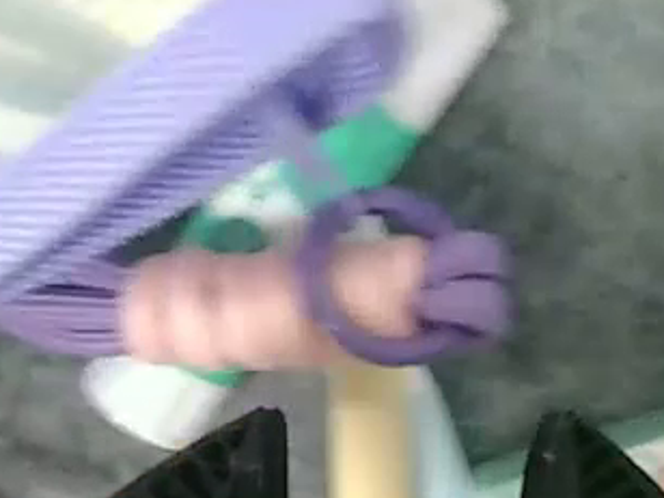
Prompt: What's the z-distance of the spot at pixel x=192, y=421 from the camera?
1. 23.9 cm 2. 39.8 cm 3. 14.4 cm 4. 8.6 cm
Response: 3

Prompt: What's the distance from my viewpoint to the spot at pixel x=471, y=395?
1. 80.1 cm 2. 45.7 cm 3. 26.1 cm 4. 14.9 cm
Response: 4

Prompt: Is the spot at pixel x=402, y=158 farther from the camera than the spot at pixel x=268, y=453, or is it the other way around?
1. the spot at pixel x=268, y=453 2. the spot at pixel x=402, y=158
Response: 2

Prompt: Can you measure the spot at pixel x=548, y=410 to the spot at pixel x=643, y=266?
1. 2.6 cm 2. 5.6 cm 3. 25.2 cm 4. 11.9 cm
Response: 1

Prompt: Which has the larger distance to the camera, the spot at pixel x=292, y=343 or the spot at pixel x=548, y=410?
1. the spot at pixel x=292, y=343 2. the spot at pixel x=548, y=410
Response: 2

Prompt: How far into the scene is the spot at pixel x=643, y=266, counting from the camera?
1. 14.4 cm 2. 27.7 cm
Response: 1

